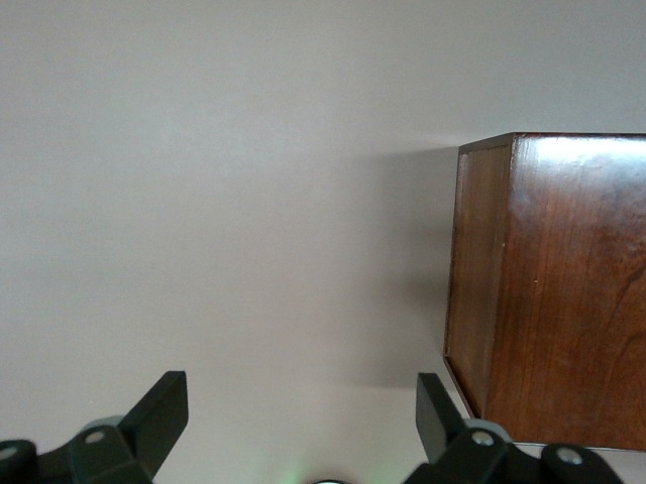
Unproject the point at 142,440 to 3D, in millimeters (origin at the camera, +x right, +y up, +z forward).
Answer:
(-55, -58, 117)

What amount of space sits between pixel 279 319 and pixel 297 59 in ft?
1.35

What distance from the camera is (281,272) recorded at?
647mm

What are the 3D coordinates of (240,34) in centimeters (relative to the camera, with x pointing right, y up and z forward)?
(-12.9, 31.9, 58.5)

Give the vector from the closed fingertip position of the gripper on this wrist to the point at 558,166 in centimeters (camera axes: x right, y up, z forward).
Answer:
(24.2, 14.2, 22.3)

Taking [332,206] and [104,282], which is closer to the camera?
[332,206]

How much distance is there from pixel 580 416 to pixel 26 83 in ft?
2.97

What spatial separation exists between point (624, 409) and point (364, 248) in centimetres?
37.7

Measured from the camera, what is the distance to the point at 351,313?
25.58 inches

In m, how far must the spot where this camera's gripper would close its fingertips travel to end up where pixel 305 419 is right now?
0.58

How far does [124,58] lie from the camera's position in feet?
1.98

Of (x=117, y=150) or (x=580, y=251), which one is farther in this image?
(x=117, y=150)

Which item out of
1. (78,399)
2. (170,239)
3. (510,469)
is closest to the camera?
(510,469)

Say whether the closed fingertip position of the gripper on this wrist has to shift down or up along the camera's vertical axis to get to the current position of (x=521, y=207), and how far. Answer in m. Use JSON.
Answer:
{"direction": "up", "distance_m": 0.102}

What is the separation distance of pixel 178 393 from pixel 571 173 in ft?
1.33

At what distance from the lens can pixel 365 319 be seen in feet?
2.13

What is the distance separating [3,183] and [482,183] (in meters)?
0.76

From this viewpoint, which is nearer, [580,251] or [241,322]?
[580,251]

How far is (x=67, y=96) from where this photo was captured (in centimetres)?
62.1

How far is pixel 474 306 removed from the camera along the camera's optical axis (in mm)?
491

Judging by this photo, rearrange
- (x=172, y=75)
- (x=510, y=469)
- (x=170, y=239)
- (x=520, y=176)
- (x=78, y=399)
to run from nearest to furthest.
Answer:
(x=510, y=469)
(x=520, y=176)
(x=172, y=75)
(x=170, y=239)
(x=78, y=399)

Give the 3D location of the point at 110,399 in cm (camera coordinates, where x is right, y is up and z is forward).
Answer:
(-39.7, -28.3, 71.4)

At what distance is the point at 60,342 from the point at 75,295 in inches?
3.81

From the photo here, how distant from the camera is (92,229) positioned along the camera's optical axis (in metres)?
0.66

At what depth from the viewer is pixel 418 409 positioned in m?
0.17

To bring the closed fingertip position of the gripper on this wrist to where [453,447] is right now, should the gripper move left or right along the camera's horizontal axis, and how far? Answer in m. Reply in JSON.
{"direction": "right", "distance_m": 0.043}

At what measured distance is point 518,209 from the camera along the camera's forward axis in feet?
1.30
